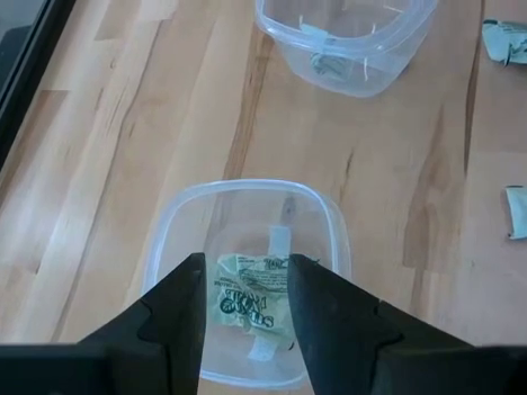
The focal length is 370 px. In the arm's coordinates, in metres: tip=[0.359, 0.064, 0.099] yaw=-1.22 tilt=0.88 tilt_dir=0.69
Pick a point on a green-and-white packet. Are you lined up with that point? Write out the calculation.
Green-and-white packet: at (525, 44)
Spot straight below the gripper: (303, 318)
Offset right in the image ≈ 0.124 m
Offset up in the image ≈ 0.115 m
Image right, in the arm's axes = (cos(yaw), sin(yaw)) = (cos(-1.22), sin(-1.22)) = (0.344, -0.939)
Image up, in the arm's axes = (-sin(yaw), cos(yaw)) = (0.939, 0.344)
Move = offset right × image right + offset up × image up = 0.124 × (0.344, -0.939) + 0.115 × (0.939, 0.344) = (0.151, -0.077) m
New position = tip + move = (0.359, 0.064) + (0.151, -0.077) = (0.510, -0.013) m
Length of the move = √(0.151² + (-0.077)²) = 0.169 m
Lined up (within 0.02 m)? 0.169 ≥ 0.02, so no
